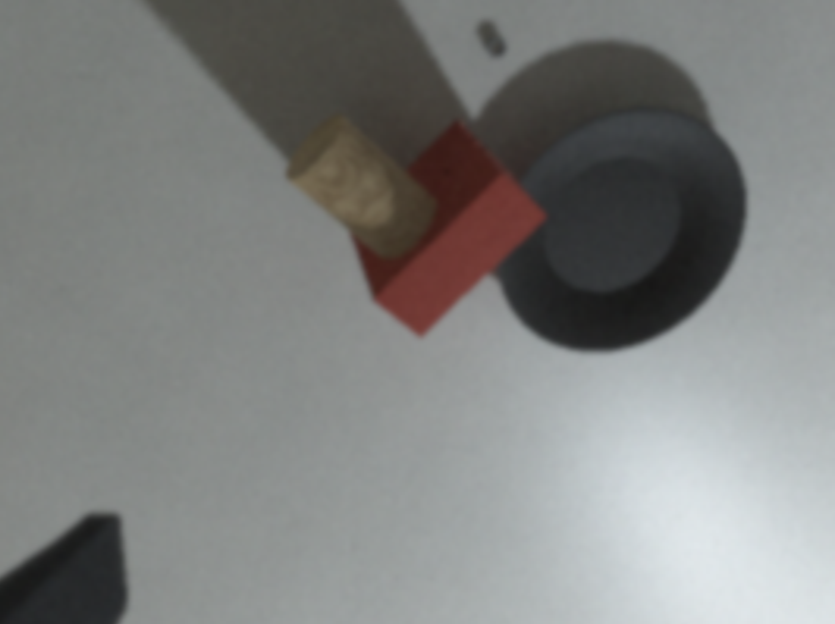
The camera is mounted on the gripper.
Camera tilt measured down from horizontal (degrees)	58°
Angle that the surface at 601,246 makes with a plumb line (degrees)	90°
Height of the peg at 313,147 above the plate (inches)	2.3 inches
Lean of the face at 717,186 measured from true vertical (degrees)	61°
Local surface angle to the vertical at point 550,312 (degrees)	62°
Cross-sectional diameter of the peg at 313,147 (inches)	1.4 inches
